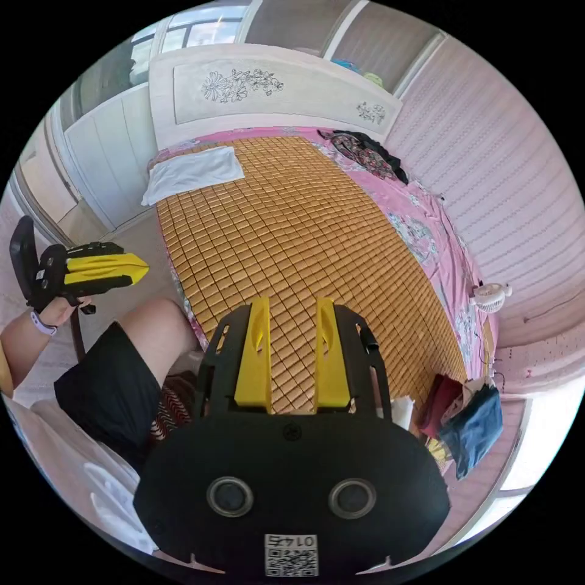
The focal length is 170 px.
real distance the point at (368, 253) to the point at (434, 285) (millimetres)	460
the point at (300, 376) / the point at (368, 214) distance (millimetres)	774
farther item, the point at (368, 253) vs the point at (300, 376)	point at (368, 253)
